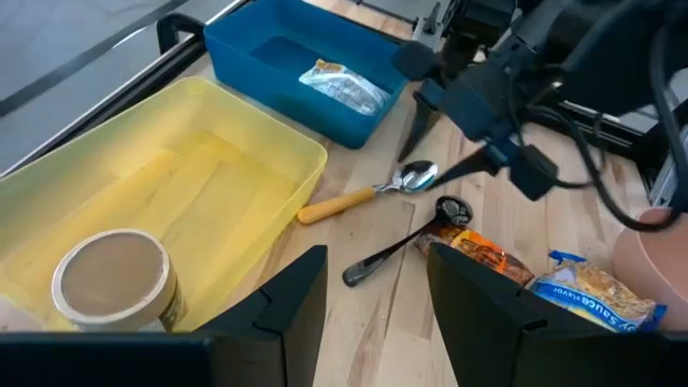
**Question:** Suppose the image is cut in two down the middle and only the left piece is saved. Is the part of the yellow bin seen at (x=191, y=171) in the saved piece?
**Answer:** Yes

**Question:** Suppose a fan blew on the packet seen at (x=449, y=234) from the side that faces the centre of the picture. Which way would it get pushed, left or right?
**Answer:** Right

